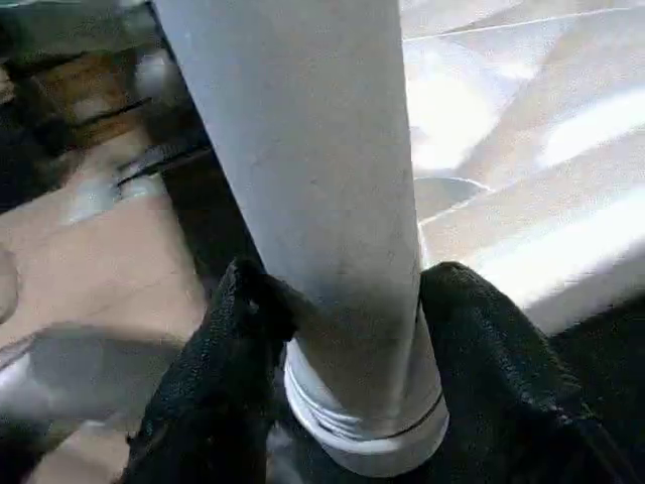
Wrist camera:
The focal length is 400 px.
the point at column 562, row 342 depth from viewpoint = 172 millimetres
